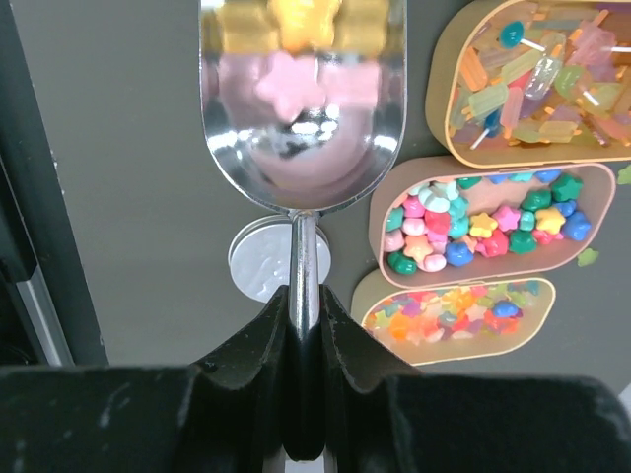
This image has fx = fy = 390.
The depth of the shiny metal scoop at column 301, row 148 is 11.2cm.
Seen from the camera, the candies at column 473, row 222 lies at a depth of 32.6cm.
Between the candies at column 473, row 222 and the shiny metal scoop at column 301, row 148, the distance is 25.5cm.
